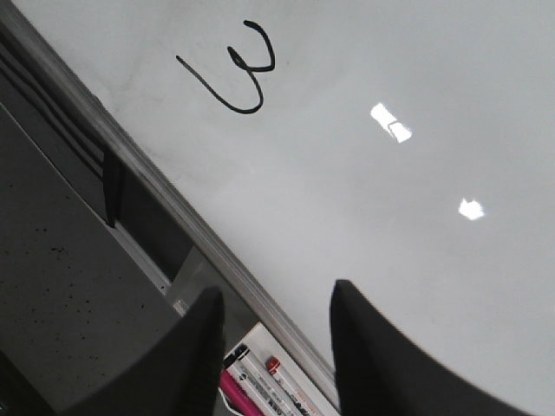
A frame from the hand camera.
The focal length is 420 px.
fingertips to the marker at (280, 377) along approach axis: 263 mm
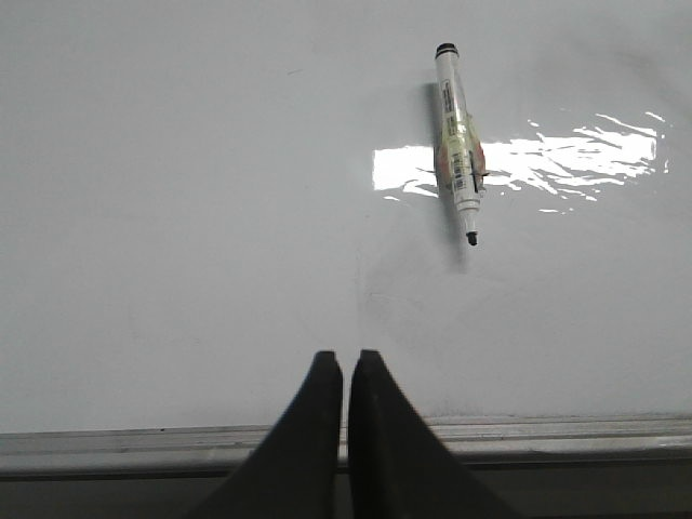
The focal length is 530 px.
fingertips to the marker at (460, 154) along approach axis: 217 mm
